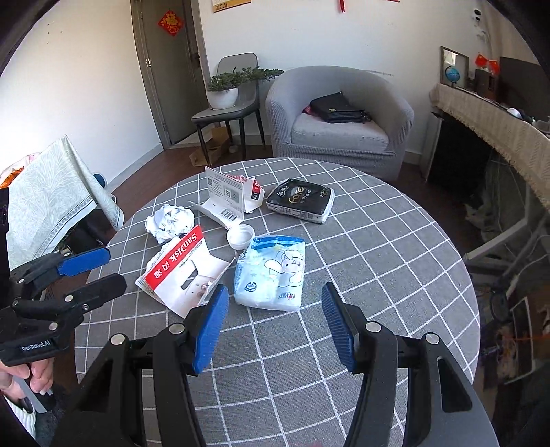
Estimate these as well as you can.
Which is nearest the camera out of the black tissue pack near (301,201) and the pale blue soft tissue pack near (272,275)? Reply in plain English.
Answer:
The black tissue pack near (301,201) and the pale blue soft tissue pack near (272,275) differ in depth, and the closer of them is the pale blue soft tissue pack.
Quick sanity check: the grey checked cloth near (378,241) more than 50 centimetres out from the camera?
Answer:
No.
Compute the depth of the white plastic cap near (241,236) in camera coordinates. (in centimeters) Reply in plain English.
Answer:
The depth of the white plastic cap near (241,236) is 23.7 centimetres.
How far is the spot at (256,291) from where the picture was taken (centimeters)? Reply in plain English.
Answer:
From the look of it, the spot at (256,291) is 16.5 centimetres from the camera.
Which would the camera see as farther away: the spot at (283,232) or the spot at (297,290)? Reply in plain English.
Answer:
Of the two, the spot at (283,232) and the spot at (297,290), the farther is the spot at (283,232).
How far would I have to move to get from the white plastic cap near (241,236) to the spot at (138,240) in a straight line (centimeters)? Reply in plain English.
Answer:
Measured point to point, the white plastic cap near (241,236) and the spot at (138,240) are 15.6 centimetres apart.
The spot at (330,406) vs the spot at (416,219), which is nearer the lens? Reply in plain English.
Answer:
Comparing the spot at (330,406) with the spot at (416,219), the nearer to the camera is the spot at (330,406).
Measured from the camera, is the spot at (243,257) farther than the spot at (138,240)?
Answer:
No.
